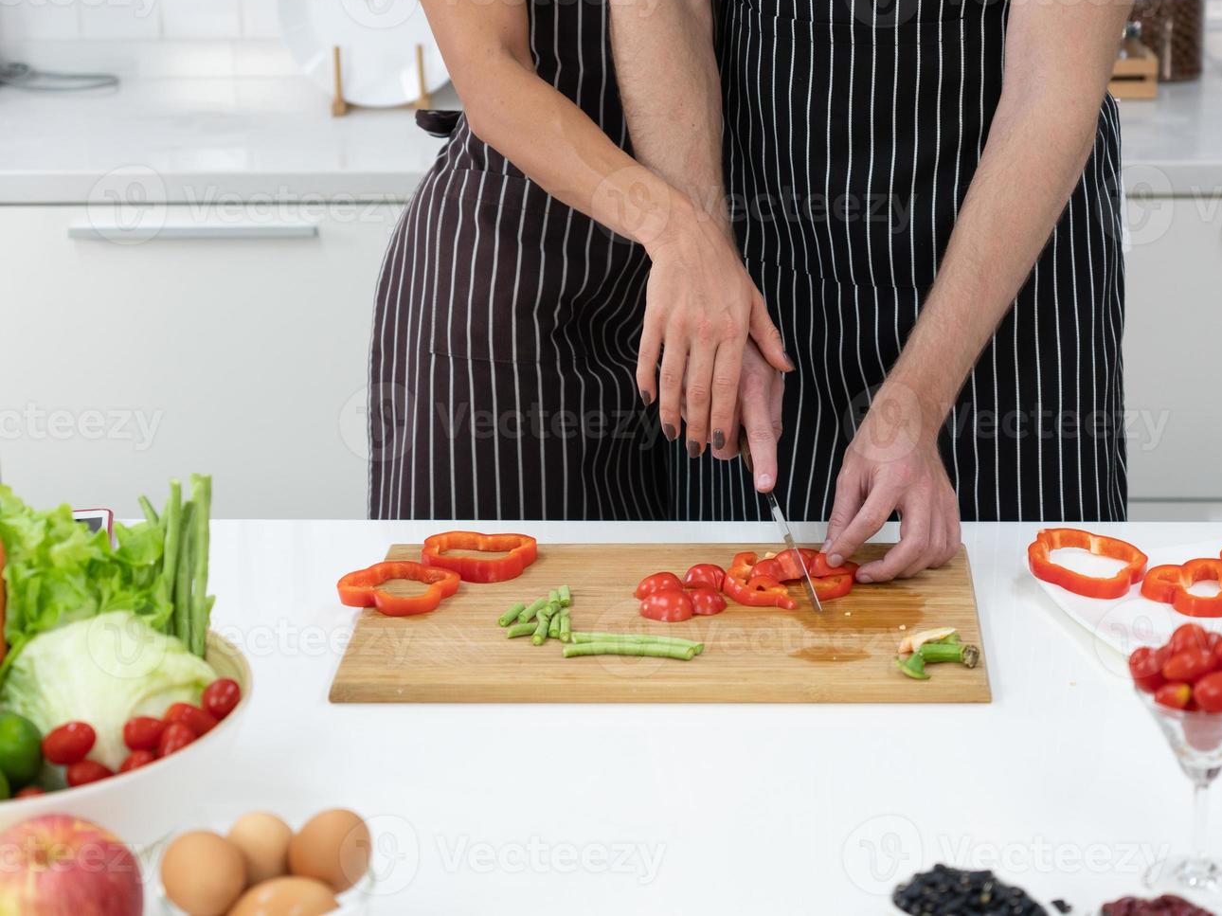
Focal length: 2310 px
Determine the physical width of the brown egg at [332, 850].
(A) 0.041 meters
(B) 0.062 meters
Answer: A
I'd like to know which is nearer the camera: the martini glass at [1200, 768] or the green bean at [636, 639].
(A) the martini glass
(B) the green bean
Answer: A
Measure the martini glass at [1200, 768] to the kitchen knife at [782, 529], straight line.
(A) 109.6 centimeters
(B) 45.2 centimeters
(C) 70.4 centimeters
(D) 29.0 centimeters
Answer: B
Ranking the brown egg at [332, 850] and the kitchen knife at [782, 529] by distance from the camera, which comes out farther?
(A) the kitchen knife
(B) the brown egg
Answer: A
